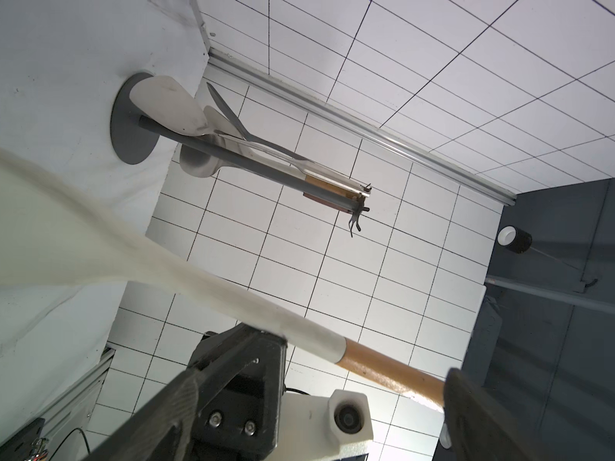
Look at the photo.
[request] What depth does the camera see the point at (217, 257) at? I need it in cm. Number only.
[reply] 68.7
[request] Tell me if the point at (130, 58) is nearer to the camera than 90 cm. True or false?
[reply] true
[request] How far do you reckon the point at (6, 334) is from the point at (217, 257)? I need it in cm. Number only.
[reply] 39.2
